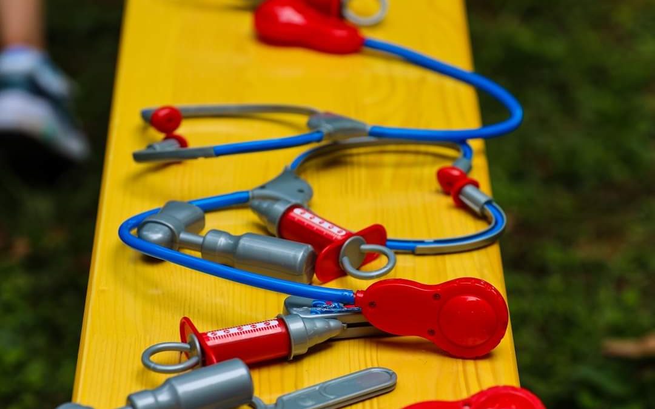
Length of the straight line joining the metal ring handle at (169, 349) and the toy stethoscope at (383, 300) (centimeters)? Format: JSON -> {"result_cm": 12.1}
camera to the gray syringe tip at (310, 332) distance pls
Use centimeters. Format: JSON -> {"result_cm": 68.3}
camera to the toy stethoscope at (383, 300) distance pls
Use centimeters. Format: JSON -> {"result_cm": 69.0}
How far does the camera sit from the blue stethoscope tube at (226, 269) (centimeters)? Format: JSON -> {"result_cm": 71.5}
